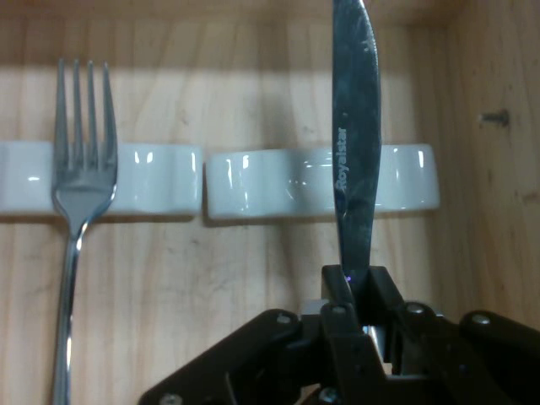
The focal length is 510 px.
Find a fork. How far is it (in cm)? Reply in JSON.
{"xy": [85, 170], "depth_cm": 22.8}
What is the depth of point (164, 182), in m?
0.23
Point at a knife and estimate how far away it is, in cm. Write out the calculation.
Position in the image: (355, 73)
Edges: (332, 148), (380, 148)
Apparent size = 380 − 332 = 48 px
Real size ≈ 1.6 cm
Depth = focal length × real size / apparent size = 510 × 1.6 / 48 = 17.0 cm
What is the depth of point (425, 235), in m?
0.26
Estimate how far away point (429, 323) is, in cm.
12.9
